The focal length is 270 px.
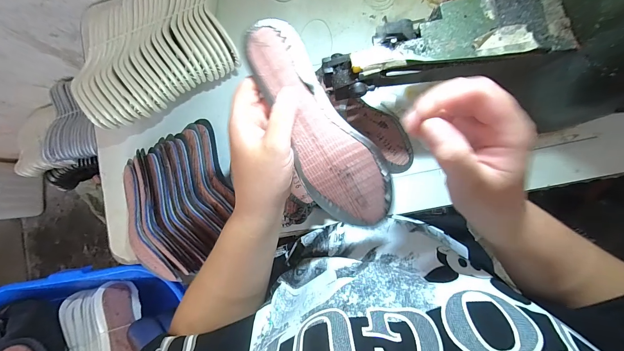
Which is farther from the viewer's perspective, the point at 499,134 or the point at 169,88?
the point at 169,88

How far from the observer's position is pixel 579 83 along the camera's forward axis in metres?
0.312

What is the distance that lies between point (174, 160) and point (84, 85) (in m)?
0.184

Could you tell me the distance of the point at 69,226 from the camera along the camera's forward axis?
1423mm

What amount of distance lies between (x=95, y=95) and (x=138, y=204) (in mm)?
192

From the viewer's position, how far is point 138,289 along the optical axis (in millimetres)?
615

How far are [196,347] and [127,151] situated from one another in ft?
1.362

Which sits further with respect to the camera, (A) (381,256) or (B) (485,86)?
(A) (381,256)

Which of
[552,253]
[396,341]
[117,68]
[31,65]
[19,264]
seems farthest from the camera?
[19,264]

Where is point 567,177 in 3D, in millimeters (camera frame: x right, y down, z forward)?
(406, 3, 428)

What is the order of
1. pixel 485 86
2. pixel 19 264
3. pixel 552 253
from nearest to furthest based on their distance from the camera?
pixel 485 86, pixel 552 253, pixel 19 264

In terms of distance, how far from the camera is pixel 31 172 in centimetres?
84.7

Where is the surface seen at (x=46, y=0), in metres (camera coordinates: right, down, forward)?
(-0.492, -0.325, 0.501)

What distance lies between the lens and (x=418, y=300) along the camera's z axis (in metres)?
0.219

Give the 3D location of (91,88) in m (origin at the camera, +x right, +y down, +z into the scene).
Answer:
(-0.364, -0.144, 0.445)

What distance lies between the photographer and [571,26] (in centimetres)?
26.9

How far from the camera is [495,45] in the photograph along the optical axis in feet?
0.918

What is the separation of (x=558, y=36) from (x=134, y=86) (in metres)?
0.565

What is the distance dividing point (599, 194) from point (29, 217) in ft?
7.742

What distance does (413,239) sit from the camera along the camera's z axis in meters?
0.317

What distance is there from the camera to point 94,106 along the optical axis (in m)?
0.449

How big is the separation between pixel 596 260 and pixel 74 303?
0.899 meters

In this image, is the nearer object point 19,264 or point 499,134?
point 499,134
